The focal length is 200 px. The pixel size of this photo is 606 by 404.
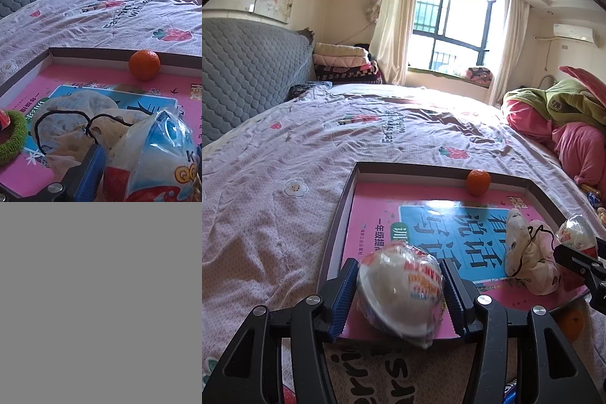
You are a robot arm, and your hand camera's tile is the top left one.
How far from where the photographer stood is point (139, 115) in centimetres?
14.7

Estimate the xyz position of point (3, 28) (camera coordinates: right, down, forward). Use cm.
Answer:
(-33.0, -22.7, 57.9)

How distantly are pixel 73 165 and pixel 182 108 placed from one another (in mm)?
135

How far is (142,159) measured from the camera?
9.1 centimetres

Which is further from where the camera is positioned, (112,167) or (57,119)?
(57,119)

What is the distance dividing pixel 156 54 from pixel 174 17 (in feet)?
0.770

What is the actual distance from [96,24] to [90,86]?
229 millimetres

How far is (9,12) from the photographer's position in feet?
2.642

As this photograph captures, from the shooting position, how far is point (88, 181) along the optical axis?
0.291 feet

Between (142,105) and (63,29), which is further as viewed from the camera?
(63,29)

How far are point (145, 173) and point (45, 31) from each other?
45.2 cm

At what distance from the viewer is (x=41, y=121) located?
0.146 m

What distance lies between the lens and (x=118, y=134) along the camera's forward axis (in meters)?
0.141

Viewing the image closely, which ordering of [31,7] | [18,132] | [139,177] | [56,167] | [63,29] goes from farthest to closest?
[31,7]
[63,29]
[18,132]
[56,167]
[139,177]

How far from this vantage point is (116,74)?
0.281 metres

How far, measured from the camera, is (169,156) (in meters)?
0.090

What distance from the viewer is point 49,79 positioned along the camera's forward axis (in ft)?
1.020

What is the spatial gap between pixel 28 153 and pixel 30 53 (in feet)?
0.782

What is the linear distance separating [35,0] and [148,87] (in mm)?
944

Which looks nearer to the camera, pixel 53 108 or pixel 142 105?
pixel 53 108

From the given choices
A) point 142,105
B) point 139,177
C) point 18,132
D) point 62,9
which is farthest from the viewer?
point 62,9

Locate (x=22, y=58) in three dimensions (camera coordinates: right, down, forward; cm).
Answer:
(-15.7, -7.9, 37.1)

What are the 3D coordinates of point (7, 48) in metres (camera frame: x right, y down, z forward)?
(-0.221, -0.115, 0.420)
